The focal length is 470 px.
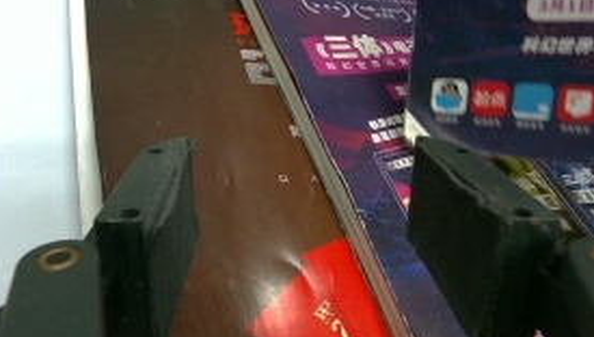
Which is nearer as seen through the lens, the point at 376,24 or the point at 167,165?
the point at 167,165

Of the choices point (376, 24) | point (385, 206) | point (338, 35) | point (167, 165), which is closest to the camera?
point (167, 165)

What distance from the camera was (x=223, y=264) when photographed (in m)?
0.143

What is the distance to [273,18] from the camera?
0.218 metres

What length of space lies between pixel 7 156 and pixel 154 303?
0.101 meters

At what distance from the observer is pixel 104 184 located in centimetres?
14.2

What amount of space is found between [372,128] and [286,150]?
0.040 m

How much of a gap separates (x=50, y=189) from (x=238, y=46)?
4.20 inches

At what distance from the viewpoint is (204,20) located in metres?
0.213

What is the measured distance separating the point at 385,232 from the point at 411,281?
0.018 meters

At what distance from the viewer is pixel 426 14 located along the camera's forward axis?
190 mm

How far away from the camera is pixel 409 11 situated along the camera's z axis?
282mm

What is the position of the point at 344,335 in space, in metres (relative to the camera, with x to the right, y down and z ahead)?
(0.014, 0.050, 0.145)

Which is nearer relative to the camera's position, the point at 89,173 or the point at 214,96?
the point at 89,173

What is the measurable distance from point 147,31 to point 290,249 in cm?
11.2

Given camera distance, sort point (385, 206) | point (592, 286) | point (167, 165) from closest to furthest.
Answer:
point (592, 286)
point (167, 165)
point (385, 206)

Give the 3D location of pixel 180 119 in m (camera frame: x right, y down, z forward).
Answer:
(-0.043, -0.018, 0.171)

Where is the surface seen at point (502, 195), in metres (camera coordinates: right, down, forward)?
(0.034, 0.004, 0.080)

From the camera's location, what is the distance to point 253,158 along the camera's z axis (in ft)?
0.568

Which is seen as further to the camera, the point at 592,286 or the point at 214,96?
the point at 214,96

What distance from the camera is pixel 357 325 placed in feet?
0.487

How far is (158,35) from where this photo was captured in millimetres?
195

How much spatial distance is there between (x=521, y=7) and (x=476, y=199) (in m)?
0.127
